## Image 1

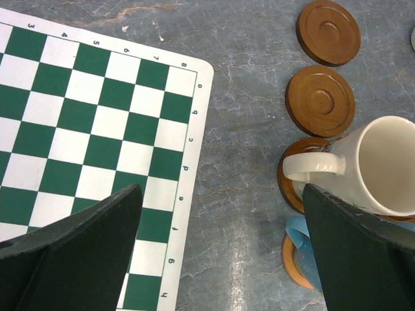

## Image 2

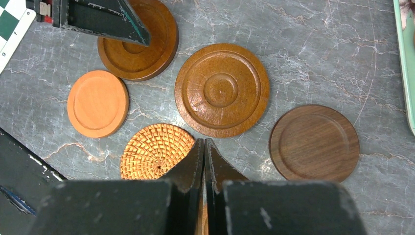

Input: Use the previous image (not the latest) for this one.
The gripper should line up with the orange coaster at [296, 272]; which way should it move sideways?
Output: Right
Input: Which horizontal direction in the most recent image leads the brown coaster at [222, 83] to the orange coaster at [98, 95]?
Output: Left
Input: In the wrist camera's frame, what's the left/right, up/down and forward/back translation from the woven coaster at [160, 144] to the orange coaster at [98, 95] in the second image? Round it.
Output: Left 9 cm, up 6 cm and forward 2 cm
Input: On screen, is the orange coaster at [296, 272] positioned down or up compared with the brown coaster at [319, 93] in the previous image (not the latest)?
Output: Down
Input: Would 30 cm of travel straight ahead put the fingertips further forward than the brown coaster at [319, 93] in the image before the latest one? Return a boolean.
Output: True
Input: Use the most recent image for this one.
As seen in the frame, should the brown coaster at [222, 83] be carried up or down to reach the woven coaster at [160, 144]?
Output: Down
